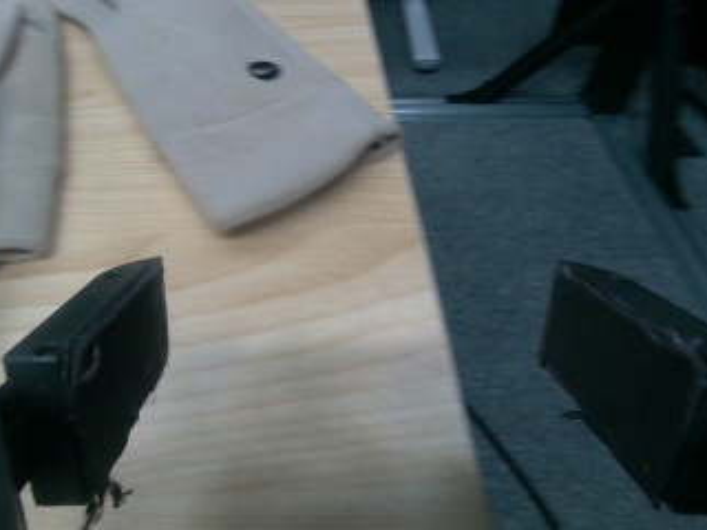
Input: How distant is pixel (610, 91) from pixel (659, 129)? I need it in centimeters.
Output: Around 19.3 centimeters, point to point.
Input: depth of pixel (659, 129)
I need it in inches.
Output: It's about 42.3 inches away.
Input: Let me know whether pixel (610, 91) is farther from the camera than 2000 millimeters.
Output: no
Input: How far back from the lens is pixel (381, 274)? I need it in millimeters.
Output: I'd estimate 156 millimeters.
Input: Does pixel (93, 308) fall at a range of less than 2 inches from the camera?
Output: no
